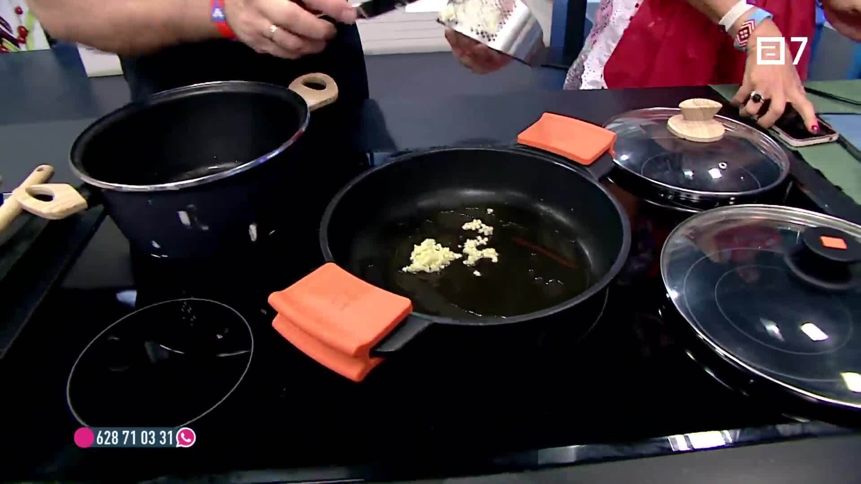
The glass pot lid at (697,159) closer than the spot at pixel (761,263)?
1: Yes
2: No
2
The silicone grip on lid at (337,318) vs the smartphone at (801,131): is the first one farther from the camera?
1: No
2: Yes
1
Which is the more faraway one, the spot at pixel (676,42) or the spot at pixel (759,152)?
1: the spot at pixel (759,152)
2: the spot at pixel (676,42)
2
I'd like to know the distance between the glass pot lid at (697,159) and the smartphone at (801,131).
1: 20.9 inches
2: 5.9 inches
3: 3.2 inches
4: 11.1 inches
2
